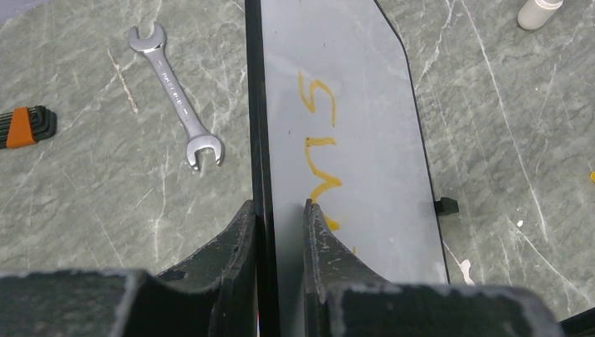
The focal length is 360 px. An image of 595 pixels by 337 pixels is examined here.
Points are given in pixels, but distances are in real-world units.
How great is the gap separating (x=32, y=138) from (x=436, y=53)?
1.651 feet

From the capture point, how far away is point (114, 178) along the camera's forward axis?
1.360 ft

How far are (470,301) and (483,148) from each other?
17.01 inches

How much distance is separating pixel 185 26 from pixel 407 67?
0.292 meters

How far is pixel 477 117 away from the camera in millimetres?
425

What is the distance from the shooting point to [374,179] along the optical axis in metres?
0.232

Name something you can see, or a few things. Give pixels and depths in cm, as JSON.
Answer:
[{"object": "board", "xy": [348, 91], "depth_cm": 22.7}, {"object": "silver wrench", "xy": [174, 95], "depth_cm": 44.2}]

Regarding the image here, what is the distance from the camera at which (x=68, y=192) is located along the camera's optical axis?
1.351 feet

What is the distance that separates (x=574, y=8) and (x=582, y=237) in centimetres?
30.3

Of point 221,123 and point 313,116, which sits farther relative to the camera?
point 221,123

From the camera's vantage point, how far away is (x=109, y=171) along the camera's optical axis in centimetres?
41.7

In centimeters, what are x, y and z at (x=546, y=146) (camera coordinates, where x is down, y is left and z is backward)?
(-2.6, -29.2, -41.3)

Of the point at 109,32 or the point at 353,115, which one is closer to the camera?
the point at 353,115

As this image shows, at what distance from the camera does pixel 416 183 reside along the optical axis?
1.078 ft

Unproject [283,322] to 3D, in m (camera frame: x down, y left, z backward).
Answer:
(0.049, 0.004, -0.114)

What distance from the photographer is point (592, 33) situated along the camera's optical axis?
0.453 meters

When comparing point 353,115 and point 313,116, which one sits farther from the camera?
point 353,115

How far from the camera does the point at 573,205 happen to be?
0.392 m
